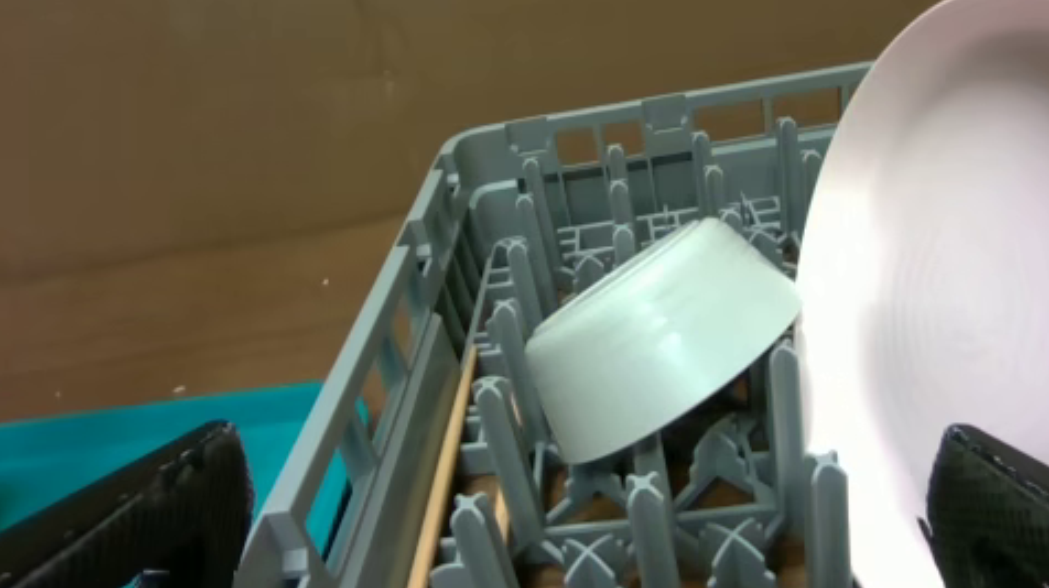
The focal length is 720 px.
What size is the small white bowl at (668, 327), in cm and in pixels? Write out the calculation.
Real span ≈ 9.8 cm
Edges: (546, 412), (766, 262)
Span in pixels = √((766 − 546)² + (412 − 262)²) = 266 px
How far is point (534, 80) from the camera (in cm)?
58.7
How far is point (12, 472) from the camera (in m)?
0.401
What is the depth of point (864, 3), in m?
0.566
